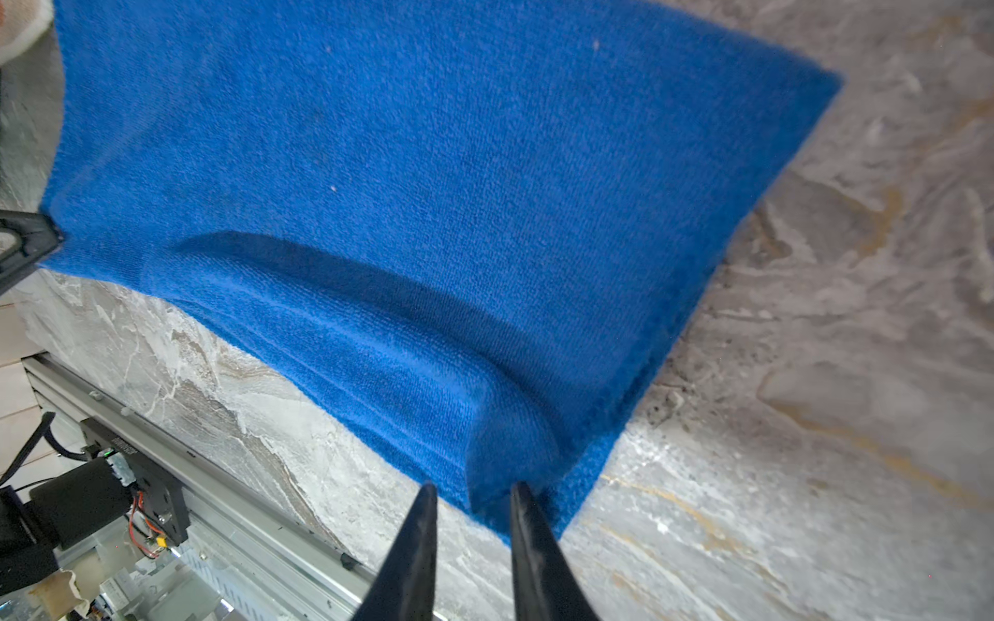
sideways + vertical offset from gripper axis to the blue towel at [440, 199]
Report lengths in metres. left: 0.009, up: 0.067
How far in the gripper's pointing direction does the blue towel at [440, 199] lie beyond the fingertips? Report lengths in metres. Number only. 0.044
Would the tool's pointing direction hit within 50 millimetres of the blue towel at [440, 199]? No
